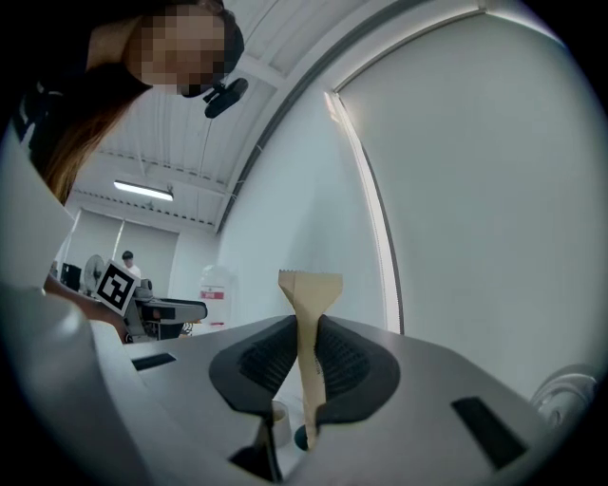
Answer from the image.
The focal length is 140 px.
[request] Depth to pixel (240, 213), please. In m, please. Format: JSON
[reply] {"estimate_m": 1.71}
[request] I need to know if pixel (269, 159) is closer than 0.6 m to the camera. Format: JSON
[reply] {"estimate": false}
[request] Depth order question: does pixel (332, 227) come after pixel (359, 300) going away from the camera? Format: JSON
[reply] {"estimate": true}
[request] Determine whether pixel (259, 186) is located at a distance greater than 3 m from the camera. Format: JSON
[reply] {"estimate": false}
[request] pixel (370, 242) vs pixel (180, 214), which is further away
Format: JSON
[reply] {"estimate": "pixel (180, 214)"}
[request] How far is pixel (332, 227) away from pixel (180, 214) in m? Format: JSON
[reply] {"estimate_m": 5.01}
